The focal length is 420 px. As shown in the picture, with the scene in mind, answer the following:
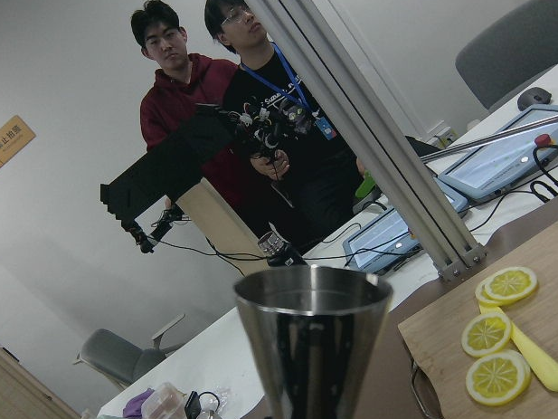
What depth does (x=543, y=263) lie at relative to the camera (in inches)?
19.33

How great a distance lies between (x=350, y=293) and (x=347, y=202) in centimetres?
128.4

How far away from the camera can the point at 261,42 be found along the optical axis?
5.006 feet

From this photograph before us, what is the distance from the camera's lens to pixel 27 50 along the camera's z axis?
2.250 meters

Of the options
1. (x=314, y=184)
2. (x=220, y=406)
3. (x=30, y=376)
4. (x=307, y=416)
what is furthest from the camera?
(x=30, y=376)

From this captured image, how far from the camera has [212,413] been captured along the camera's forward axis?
0.851m

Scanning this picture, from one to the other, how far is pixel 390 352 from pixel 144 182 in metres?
0.842

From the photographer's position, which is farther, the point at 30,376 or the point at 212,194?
the point at 30,376

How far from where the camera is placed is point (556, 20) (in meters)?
1.461

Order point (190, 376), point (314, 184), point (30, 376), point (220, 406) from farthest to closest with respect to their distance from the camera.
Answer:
point (30, 376), point (314, 184), point (190, 376), point (220, 406)

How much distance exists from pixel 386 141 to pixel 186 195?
30.03 inches

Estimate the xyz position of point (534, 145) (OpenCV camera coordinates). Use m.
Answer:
(0.538, -0.135, 0.884)

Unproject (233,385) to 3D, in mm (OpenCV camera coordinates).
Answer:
(-106, 413, 983)

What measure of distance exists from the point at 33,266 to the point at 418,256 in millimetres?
2394

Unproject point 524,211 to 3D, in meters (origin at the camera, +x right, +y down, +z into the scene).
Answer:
(0.457, 0.003, 0.781)

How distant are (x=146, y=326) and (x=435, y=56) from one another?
236.7cm

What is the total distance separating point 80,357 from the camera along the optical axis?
1691 mm

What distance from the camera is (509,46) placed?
153.0 cm

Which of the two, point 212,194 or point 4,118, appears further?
point 4,118

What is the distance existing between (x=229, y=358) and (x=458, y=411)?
787 mm

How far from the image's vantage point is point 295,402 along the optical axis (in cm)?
15.0

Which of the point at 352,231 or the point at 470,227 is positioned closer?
the point at 470,227

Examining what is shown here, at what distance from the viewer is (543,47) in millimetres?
1495
